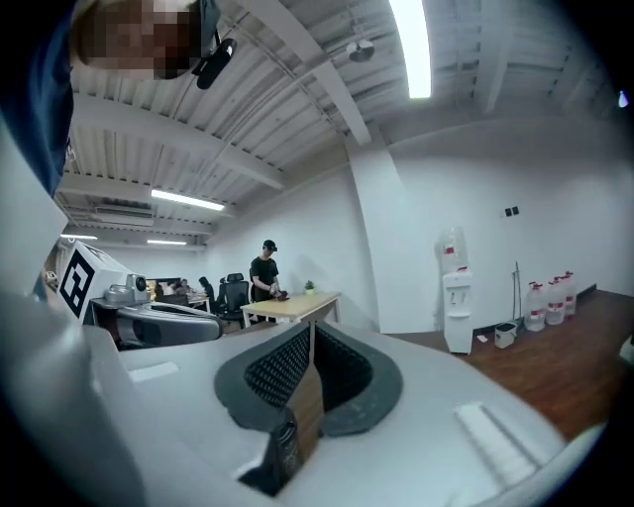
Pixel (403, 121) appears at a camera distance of 55.5 inches.
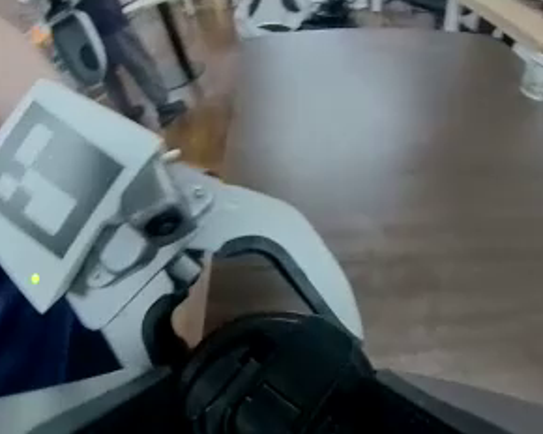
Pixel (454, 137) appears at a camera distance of 16.4 inches.
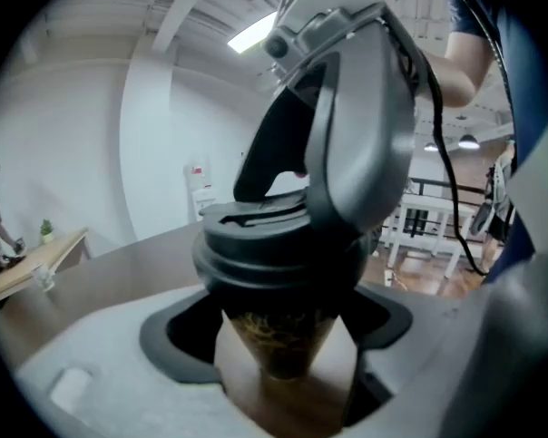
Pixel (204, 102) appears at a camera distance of 54.5 inches.
